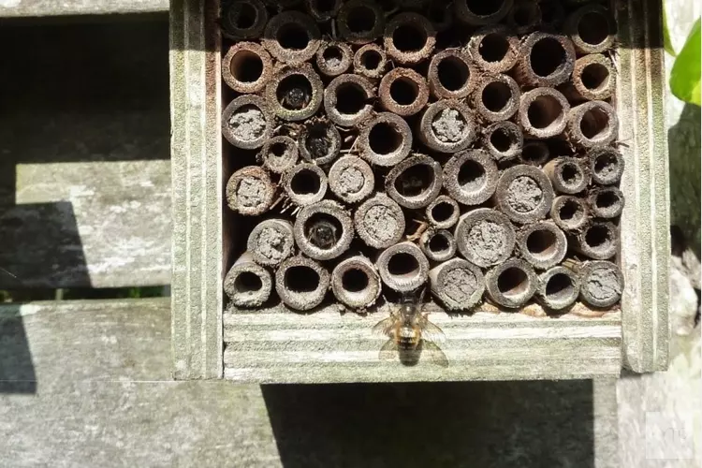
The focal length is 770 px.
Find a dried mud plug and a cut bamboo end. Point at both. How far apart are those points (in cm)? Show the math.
Dried mud plug: pixel (457, 284), depth ~ 14.4 cm
Cut bamboo end: pixel (447, 126), depth ~ 14.0 cm
Difference in the image plane ~ 2.9 cm
Depth difference = 14.4 - 14.0 = 0.4 cm
Straight-line distance = sqrt(difference in the image plane**2 + depth difference**2) = sqrt(2.9**2 + 0.4**2) = 2.9 cm
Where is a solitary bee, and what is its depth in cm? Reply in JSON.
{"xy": [410, 333], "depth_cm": 14.1}
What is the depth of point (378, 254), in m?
0.146
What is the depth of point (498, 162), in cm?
14.3
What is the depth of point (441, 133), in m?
0.140
